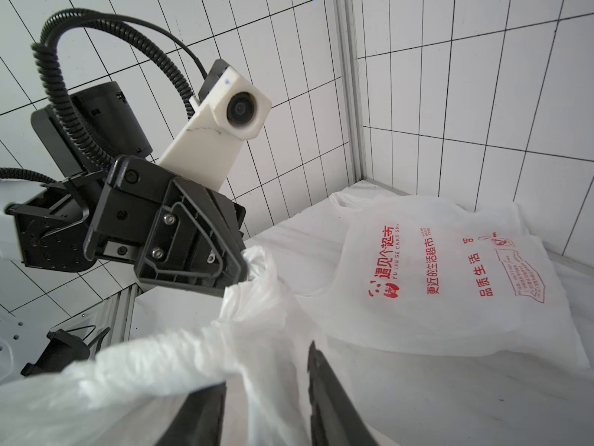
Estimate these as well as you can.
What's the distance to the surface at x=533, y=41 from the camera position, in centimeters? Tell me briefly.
Along the camera's viewing axis, the surface at x=533, y=41 is 37.6 centimeters out.

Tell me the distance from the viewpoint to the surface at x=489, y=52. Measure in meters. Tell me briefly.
The range from the camera to the surface at x=489, y=52 is 0.421 meters.

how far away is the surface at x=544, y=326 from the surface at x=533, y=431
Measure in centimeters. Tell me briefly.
The straight-line distance between the surface at x=533, y=431 and the surface at x=544, y=326 is 10.1 centimeters.

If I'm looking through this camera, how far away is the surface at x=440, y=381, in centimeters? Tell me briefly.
From the viewpoint of this photo, the surface at x=440, y=381 is 32.7 centimeters away.

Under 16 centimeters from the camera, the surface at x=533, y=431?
Nope.

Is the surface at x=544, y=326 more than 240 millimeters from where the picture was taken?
Yep.

